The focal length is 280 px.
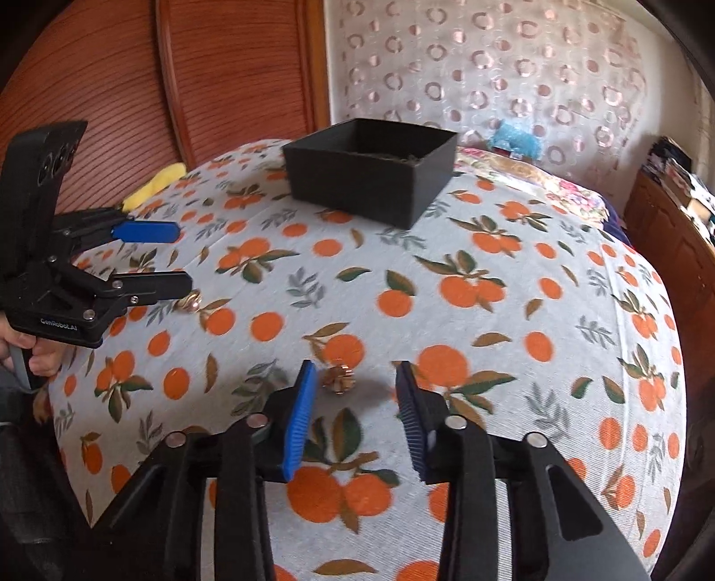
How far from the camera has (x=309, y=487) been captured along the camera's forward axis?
0.324ft

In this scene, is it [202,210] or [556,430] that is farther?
[202,210]

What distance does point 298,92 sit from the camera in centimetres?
101.5

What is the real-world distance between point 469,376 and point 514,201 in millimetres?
217

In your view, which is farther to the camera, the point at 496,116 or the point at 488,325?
the point at 496,116

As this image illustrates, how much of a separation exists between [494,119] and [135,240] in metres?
2.111

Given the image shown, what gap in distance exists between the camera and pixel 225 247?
0.692ft

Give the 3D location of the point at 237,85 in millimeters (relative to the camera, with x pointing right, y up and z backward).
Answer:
(-455, 828, -735)

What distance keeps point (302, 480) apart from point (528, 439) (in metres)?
0.092

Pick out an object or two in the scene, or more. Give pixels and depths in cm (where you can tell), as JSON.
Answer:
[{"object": "floral bedspread", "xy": [536, 174], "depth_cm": 97.0}, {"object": "wooden wardrobe", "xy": [111, 81]}, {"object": "ring", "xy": [190, 302]}, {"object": "box", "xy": [370, 179], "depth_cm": 19.2}, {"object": "small gold trinket", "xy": [339, 379], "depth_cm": 12.8}]

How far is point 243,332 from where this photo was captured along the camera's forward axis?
0.507 ft

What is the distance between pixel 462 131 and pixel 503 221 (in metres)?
1.934

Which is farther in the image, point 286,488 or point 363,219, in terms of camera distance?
point 363,219

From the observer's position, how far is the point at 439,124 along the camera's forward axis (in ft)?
5.474

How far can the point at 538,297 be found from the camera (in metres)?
0.160

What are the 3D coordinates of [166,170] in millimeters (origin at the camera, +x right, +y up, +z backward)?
(-493, 343, -532)

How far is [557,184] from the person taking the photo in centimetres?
93.3

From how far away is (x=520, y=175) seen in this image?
0.970 m
